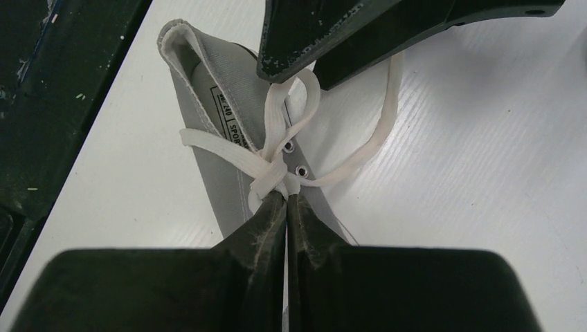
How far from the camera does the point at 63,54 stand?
23.7 centimetres

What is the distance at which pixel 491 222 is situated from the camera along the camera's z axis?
199 mm

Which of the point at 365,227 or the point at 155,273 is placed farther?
the point at 365,227

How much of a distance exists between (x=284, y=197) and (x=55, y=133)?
218 mm

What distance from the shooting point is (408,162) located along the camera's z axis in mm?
204

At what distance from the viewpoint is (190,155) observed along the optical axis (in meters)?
0.228

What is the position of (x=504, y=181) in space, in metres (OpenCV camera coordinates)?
(0.142, 0.011, 0.196)

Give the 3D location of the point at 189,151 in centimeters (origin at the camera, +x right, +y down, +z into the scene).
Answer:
(-7.8, -1.0, 22.7)

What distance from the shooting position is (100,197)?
0.793 feet

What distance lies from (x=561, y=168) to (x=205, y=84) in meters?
0.227

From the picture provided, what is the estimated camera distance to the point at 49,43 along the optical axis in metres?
0.237

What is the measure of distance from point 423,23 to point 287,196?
0.110 metres

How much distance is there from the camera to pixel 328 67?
0.177 meters

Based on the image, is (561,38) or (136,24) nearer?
(561,38)

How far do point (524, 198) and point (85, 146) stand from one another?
32.7 centimetres

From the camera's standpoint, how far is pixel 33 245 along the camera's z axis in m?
0.260

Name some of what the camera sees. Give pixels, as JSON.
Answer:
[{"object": "white lace", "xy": [273, 176]}]

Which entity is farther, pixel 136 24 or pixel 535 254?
pixel 136 24
